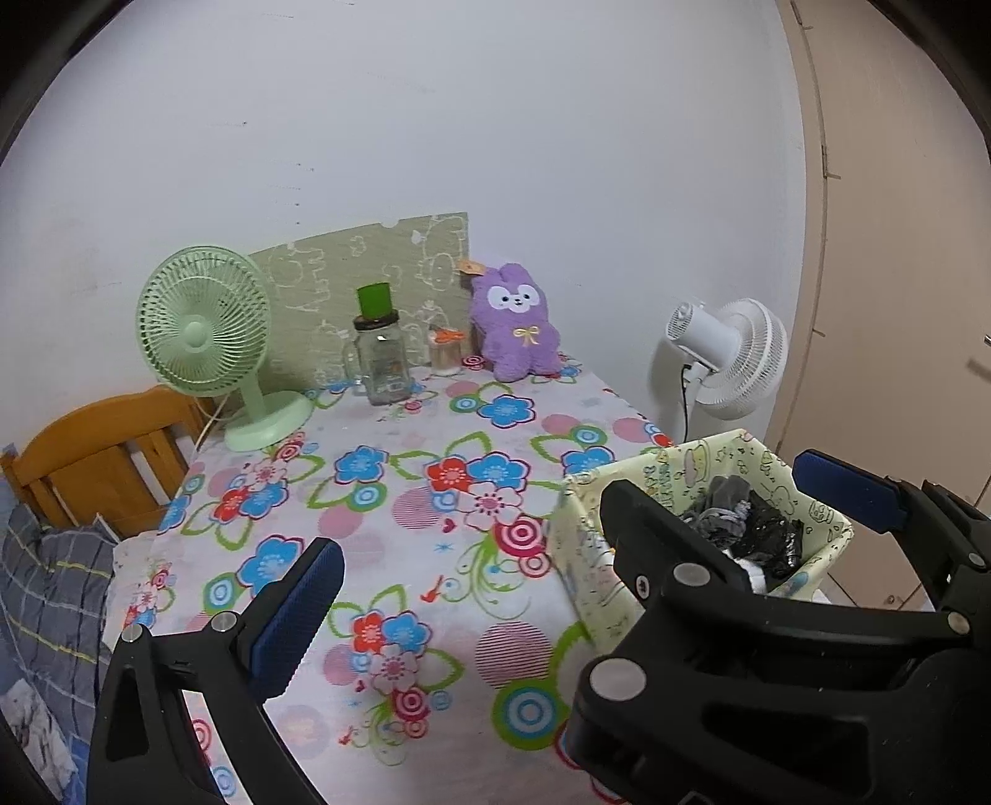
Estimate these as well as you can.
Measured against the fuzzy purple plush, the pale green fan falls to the left in the image.
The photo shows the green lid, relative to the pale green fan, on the right.
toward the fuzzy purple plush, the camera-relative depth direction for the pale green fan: farther
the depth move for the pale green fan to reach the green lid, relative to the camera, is farther
